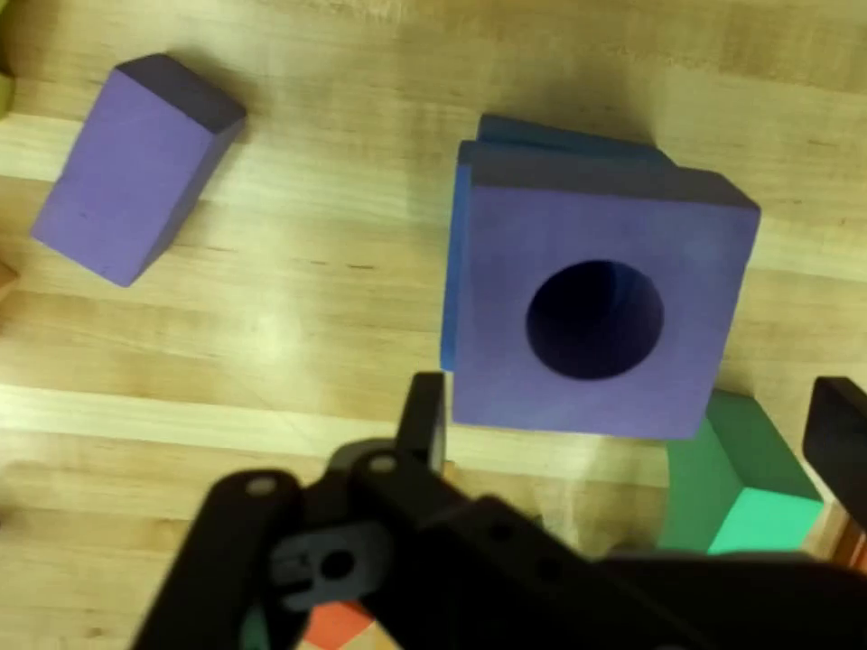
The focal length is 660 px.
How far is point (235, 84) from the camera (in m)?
0.254
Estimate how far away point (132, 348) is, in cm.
30.8
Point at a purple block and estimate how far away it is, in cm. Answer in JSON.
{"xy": [163, 125], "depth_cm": 22.5}
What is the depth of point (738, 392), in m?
0.328
